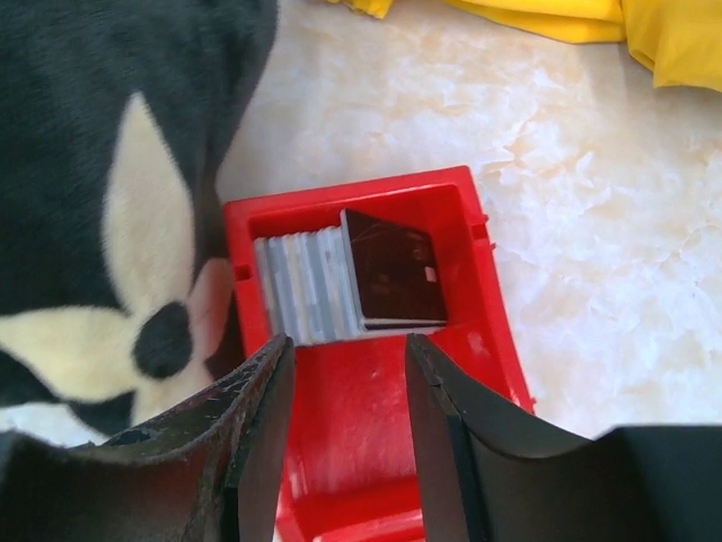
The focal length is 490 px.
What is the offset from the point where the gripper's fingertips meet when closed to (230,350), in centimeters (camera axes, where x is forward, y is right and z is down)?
(9.7, -6.3, 1.9)

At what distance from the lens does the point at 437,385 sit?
0.10 metres

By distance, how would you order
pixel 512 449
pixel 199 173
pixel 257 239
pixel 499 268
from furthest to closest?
pixel 499 268 > pixel 257 239 > pixel 199 173 > pixel 512 449

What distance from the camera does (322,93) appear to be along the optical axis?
0.33 metres

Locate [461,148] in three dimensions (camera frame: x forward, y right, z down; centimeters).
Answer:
(32.6, 6.8, -8.2)

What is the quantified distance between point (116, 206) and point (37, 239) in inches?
1.06

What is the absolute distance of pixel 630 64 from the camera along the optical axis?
0.35m

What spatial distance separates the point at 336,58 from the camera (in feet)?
1.10

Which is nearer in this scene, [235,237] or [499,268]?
[235,237]

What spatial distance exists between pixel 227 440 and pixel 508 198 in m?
0.28

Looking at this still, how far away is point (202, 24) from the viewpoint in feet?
0.68

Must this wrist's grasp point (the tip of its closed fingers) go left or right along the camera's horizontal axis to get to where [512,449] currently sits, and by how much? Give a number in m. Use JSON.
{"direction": "right", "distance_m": 0.023}

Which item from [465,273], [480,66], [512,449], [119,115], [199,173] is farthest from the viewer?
[480,66]

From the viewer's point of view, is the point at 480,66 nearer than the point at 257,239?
No

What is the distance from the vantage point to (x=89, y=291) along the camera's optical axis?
0.567ft

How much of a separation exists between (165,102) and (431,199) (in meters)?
0.13

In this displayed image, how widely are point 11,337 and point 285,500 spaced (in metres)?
0.13

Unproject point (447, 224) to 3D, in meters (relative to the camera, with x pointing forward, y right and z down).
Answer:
(0.258, 0.046, -0.025)

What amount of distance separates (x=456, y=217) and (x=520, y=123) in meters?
0.13

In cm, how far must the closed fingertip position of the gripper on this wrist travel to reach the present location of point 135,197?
9.8

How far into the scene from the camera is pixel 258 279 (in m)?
0.22

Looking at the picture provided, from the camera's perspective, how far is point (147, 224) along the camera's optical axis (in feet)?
0.60

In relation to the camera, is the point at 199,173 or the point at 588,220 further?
the point at 588,220

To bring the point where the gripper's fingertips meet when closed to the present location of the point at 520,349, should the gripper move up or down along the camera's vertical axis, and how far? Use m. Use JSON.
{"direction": "down", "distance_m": 0.027}

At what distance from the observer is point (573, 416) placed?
29.3cm

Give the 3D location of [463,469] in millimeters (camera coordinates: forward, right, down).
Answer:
(72, 15, 29)

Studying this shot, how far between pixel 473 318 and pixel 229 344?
4.91 inches
